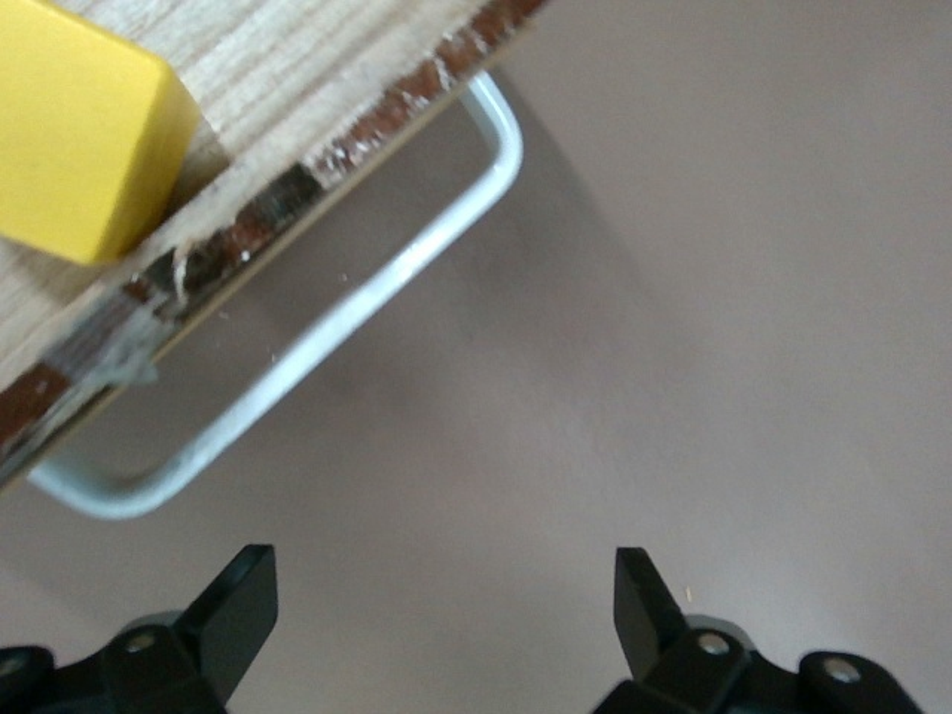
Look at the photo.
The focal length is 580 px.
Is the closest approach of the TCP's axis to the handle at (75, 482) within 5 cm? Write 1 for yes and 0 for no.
0

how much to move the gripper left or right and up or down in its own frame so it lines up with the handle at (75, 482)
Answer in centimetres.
left: 11.3 and up: 2.5

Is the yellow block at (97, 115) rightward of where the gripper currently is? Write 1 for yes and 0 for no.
0

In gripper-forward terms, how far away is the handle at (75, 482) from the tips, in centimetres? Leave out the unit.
1.2

